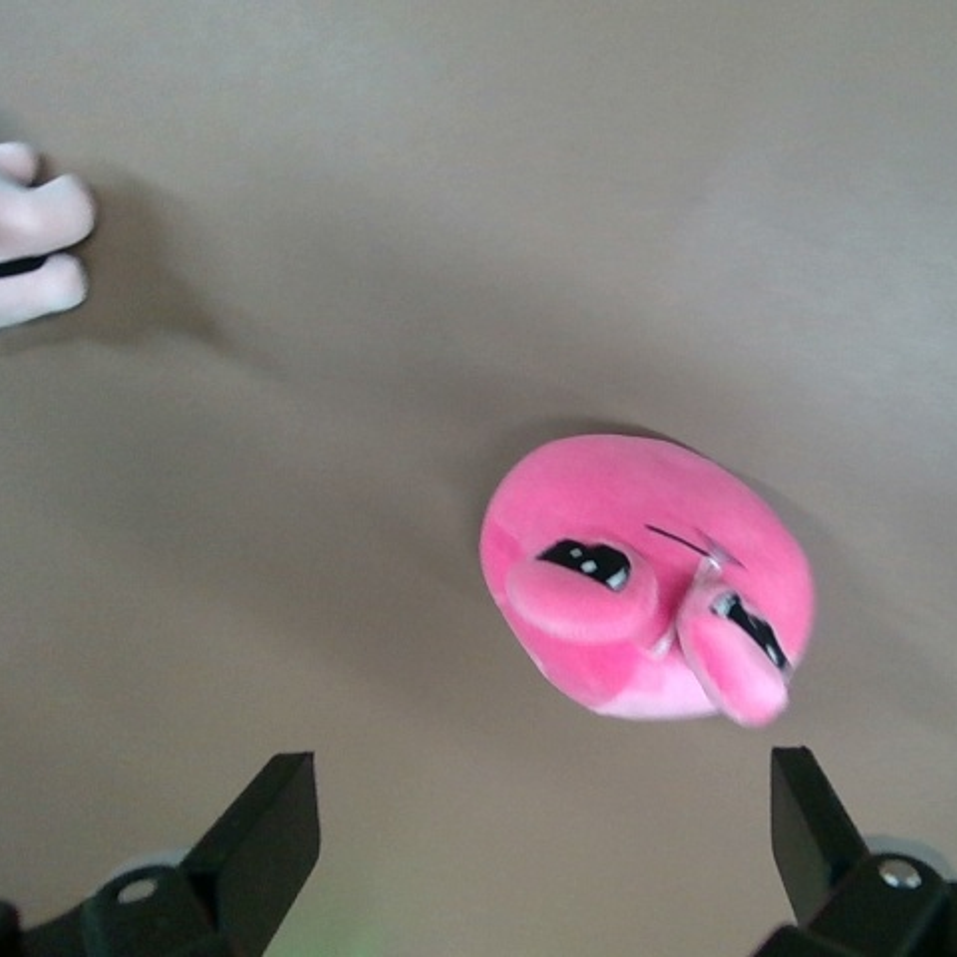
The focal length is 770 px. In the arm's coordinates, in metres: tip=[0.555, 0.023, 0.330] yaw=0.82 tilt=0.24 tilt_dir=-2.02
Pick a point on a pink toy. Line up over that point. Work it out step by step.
Pink toy: pixel (650, 583)
Spot straight below the gripper: (669, 527)
Error right in the image ~ -0.003 m
Error up in the image ~ -0.013 m
Image right, in the arm's axes = (cos(yaw), sin(yaw)) = (cos(0.82), sin(0.82)) = (0.682, 0.731)
Image up, in the arm's axes = (-sin(yaw), cos(yaw)) = (-0.731, 0.682)
Move = error right * image right + error up * image up = -0.003 * (0.682, 0.731) + (-0.013) * (-0.731, 0.682) = (0.007, -0.011) m
Goal = tip + move = (0.555, 0.023) + (0.007, -0.011) = (0.562, 0.012) m
Length of the move = sqrt(0.007**2 + (-0.011)**2) = 0.013 m
Lined up already (within 0.02 m)? 0.013 < 0.02, so yes
